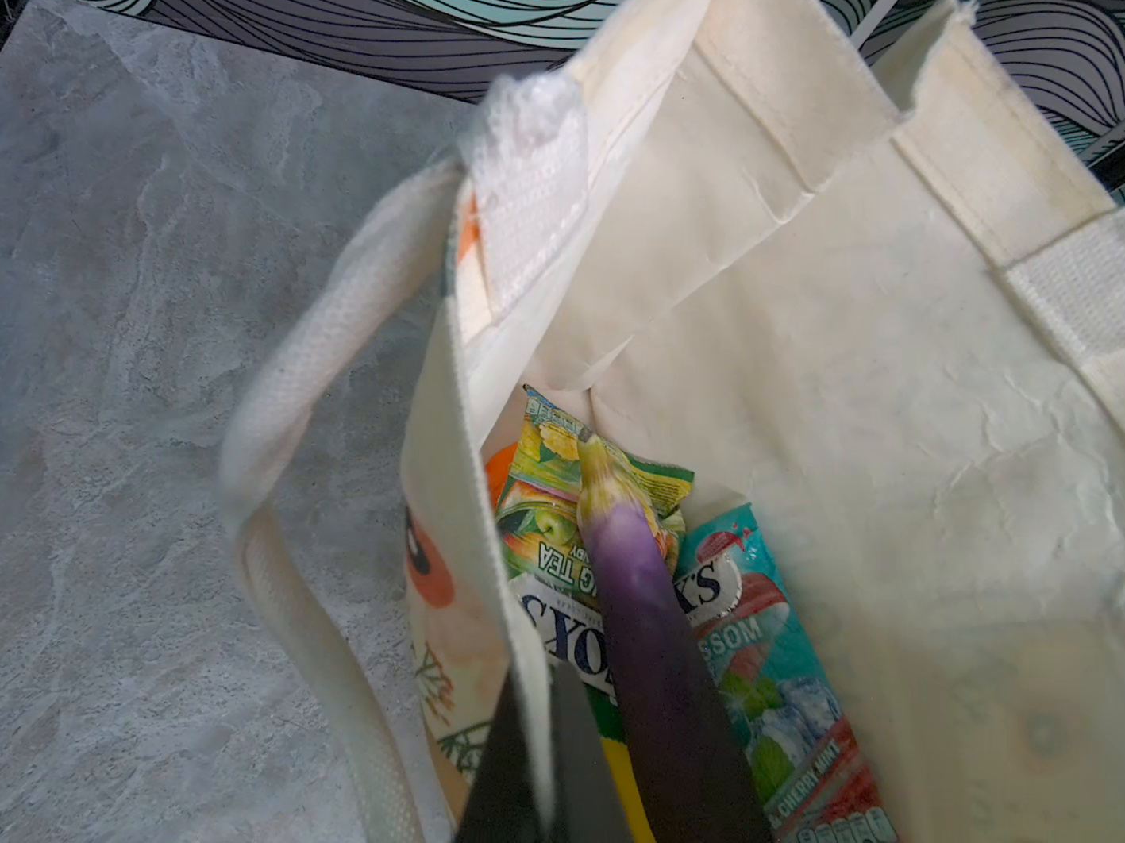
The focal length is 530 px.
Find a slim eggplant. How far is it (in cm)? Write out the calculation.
Position in the image: (691, 771)
Edges: (607, 659), (692, 631)
Size in pixels = sqrt((692 - 607)^2 + (659 - 631)^2) = 89 px
Real size: about 4.1 cm
Depth = focal length * real size / size in pixels = 530 * 4.1 / 89 = 24.4 cm
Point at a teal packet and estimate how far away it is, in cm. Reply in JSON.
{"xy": [813, 778], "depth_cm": 24.1}
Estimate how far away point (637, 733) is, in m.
0.24
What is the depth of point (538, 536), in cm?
27.0
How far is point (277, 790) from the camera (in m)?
0.28
